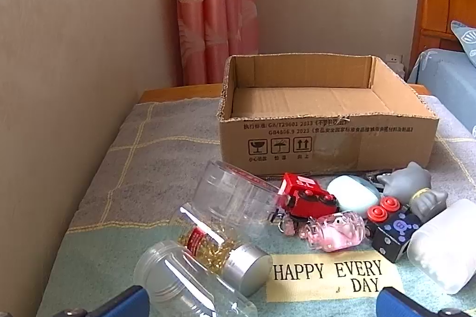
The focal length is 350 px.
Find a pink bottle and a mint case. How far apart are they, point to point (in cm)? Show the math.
Pink bottle: at (333, 232), depth ≈ 30.6 cm
Mint case: at (354, 192), depth ≈ 34.5 cm
Gap in the image plane ≈ 4.8 cm
Depth gap = 34.5 - 30.6 = 3.9 cm
Distance = √(gap in the image plane² + depth gap²) = √(4.8² + 3.9²) = 6.2 cm
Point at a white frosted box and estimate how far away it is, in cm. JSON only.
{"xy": [455, 244], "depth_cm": 26.5}
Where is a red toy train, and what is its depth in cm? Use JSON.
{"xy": [305, 197], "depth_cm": 31.8}
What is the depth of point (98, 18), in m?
0.416
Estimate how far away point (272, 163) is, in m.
0.382
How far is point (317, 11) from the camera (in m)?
1.330
